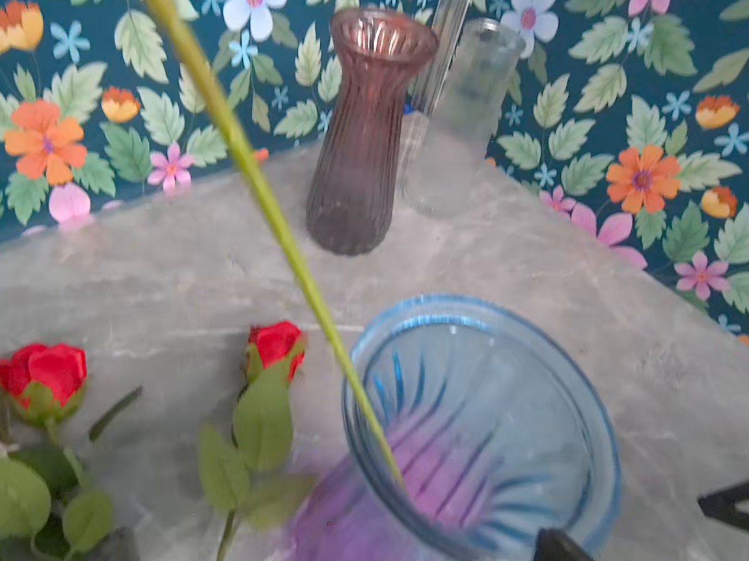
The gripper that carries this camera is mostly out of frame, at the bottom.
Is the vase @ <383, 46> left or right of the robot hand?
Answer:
right
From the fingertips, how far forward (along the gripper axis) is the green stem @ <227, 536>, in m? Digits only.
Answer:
0.152
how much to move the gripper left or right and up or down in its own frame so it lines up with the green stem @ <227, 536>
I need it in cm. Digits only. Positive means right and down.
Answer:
-7.8, 19.3
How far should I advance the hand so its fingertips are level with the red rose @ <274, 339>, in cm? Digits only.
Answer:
25.7
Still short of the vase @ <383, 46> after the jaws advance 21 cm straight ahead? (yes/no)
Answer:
Yes
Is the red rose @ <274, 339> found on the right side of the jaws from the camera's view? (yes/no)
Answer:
No
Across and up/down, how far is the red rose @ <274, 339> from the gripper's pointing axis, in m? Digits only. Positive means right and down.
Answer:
-0.050, 0.100
